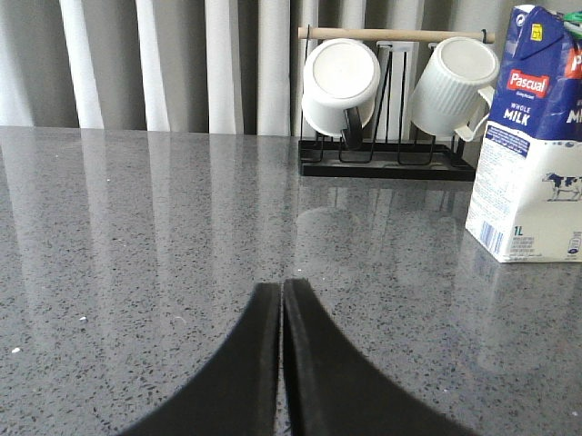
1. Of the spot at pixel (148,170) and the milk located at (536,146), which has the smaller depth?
milk located at (536,146)
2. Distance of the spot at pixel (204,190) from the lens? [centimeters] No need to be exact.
52
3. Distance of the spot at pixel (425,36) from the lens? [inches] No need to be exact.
22
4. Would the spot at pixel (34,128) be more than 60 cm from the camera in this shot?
Yes
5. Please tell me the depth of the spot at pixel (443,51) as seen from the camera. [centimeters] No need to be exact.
51
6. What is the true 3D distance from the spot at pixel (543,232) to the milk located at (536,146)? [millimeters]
74
